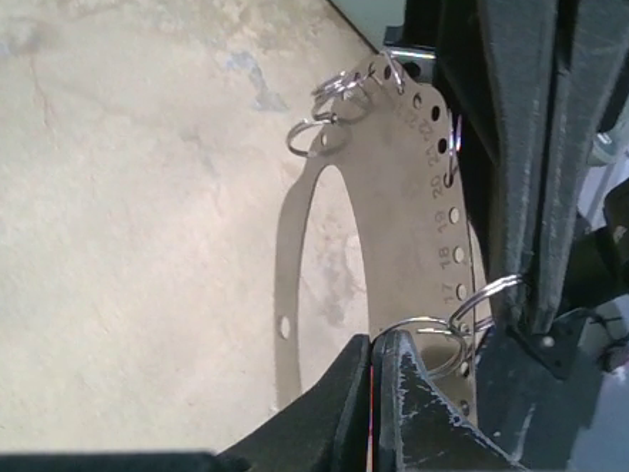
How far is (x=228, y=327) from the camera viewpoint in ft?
1.233

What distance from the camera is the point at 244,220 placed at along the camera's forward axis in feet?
1.357

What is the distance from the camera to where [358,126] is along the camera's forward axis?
20.1 centimetres

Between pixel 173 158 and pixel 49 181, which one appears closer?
pixel 49 181

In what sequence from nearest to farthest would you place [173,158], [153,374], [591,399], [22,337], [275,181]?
[22,337] < [153,374] < [173,158] < [275,181] < [591,399]

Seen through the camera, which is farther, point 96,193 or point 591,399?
point 591,399

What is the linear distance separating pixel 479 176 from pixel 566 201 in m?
0.035

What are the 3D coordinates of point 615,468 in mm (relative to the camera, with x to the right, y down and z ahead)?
(252, 196, 480)

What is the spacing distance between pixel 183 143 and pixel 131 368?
151mm

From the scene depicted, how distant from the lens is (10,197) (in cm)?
34.7

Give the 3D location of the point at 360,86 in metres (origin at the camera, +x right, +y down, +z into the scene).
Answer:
(0.015, -0.049, 0.199)

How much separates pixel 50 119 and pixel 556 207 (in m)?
0.327

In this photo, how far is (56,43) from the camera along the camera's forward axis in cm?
40.1

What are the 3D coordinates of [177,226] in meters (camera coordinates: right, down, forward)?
(-0.080, -0.006, 0.388)

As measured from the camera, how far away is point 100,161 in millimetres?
381

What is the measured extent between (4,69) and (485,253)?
328 mm

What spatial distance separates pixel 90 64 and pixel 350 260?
0.683 ft

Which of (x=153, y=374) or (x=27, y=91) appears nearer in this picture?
(x=153, y=374)

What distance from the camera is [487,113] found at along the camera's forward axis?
0.492ft

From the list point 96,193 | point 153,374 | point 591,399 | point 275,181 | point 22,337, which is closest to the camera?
point 22,337

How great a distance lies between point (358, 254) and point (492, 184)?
300 millimetres

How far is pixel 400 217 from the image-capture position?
0.586 feet

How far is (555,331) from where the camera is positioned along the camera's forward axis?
501 millimetres
